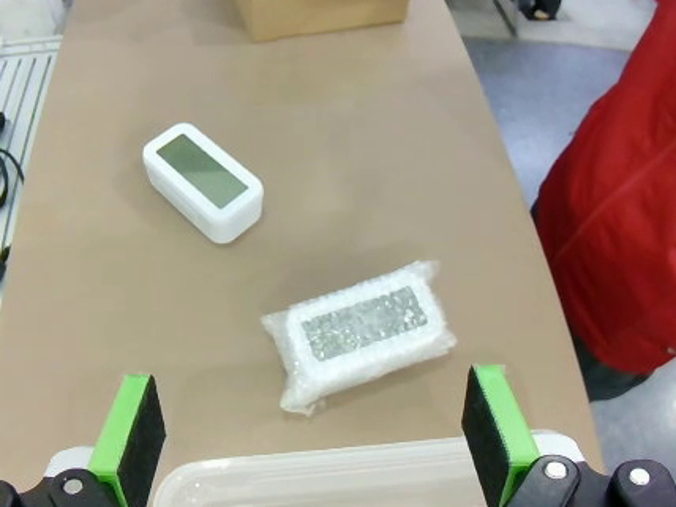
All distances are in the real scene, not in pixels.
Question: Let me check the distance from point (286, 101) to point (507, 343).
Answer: approx 39.8 cm

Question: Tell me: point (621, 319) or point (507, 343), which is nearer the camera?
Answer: Point (507, 343) is in front.

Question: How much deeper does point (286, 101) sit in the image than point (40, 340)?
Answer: That's about 19.6 cm.

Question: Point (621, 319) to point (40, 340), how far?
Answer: Best guess: 68.6 cm.

